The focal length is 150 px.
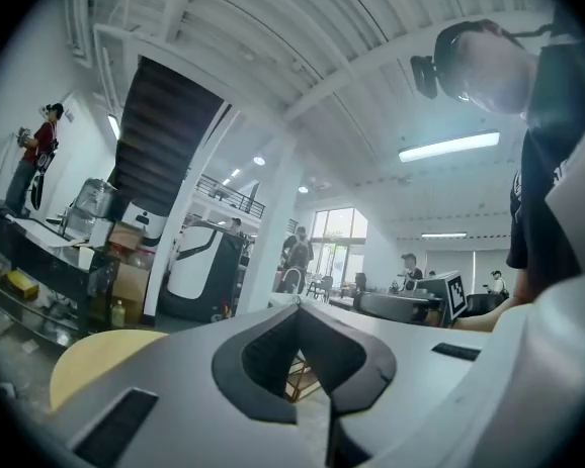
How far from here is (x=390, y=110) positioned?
1.158 m

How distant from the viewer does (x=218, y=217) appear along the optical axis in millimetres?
6245

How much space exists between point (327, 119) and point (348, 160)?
2.495 feet

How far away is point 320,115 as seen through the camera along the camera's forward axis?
59.62 inches

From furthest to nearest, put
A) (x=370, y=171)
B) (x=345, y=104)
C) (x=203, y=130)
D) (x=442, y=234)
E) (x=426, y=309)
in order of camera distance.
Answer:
(x=442, y=234) > (x=370, y=171) > (x=203, y=130) > (x=345, y=104) > (x=426, y=309)

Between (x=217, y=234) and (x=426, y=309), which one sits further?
(x=217, y=234)

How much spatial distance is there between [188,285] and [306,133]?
86.29 inches

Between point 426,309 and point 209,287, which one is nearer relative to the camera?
point 426,309

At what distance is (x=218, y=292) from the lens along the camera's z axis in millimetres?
1479

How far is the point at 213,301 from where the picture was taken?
4.717ft

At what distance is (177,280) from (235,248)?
68.2 centimetres

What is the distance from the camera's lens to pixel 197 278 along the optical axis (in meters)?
1.380

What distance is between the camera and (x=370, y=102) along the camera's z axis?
116.0cm

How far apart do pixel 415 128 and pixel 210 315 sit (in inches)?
119.82

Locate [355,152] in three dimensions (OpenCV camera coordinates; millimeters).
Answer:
(892, -1167, 1910)

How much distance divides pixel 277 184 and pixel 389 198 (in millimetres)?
2351

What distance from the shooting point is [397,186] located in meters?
2.277

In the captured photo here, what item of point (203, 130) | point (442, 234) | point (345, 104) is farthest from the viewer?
point (442, 234)

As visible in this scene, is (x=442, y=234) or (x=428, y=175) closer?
(x=428, y=175)

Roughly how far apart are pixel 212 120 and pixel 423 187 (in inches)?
131.06

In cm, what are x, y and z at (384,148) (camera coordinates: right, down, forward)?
(120.5, -113.8, 166.5)

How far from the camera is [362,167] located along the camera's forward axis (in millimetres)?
2160

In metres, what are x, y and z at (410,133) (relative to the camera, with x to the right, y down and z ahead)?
(1.375, -1.174, 1.310)
